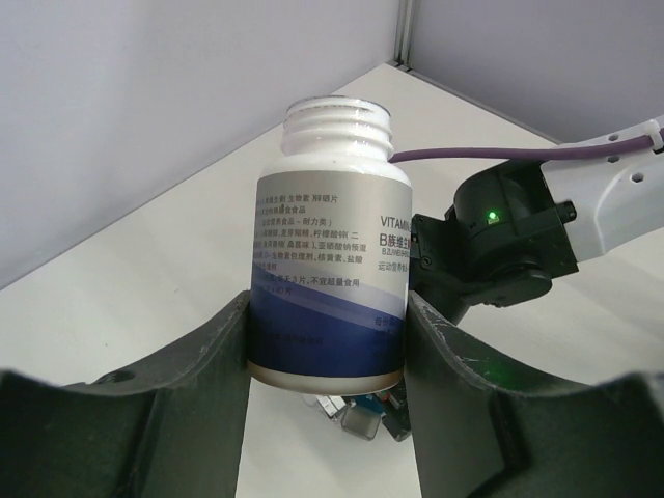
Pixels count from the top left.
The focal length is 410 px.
how about the spot at 343,253, is it farther than 5.5 cm from the camera
Yes or no?
yes

Please report the distance between the lens and the spot at 163,282.
I'd say 56.0 cm.

Which one is deeper in the image, the spot at 599,65 or the spot at 305,202?
It's the spot at 599,65.

